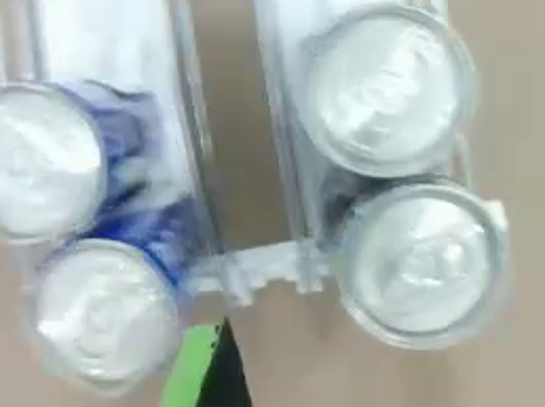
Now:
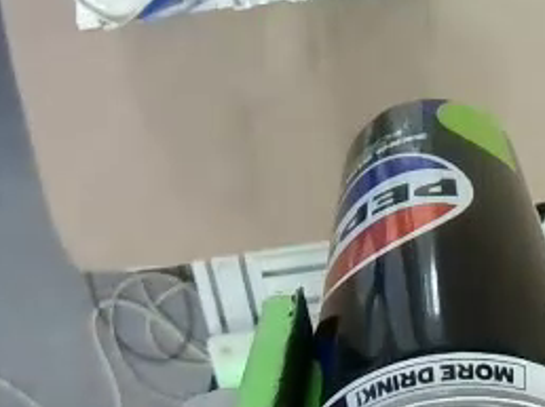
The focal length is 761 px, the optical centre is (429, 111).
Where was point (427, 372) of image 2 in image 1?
out of view
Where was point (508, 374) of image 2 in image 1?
out of view
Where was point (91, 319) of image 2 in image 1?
out of view
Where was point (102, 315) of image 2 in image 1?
out of view
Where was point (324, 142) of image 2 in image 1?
out of view
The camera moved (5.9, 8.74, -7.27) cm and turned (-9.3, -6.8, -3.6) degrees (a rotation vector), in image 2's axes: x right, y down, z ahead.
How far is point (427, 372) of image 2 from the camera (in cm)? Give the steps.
Same point in image 1: out of view, so can't triangulate
Depth by eye ≈ 10.9 cm
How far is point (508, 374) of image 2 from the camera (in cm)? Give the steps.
Same point in image 1: out of view, so can't triangulate
Depth by eye ≈ 10.9 cm
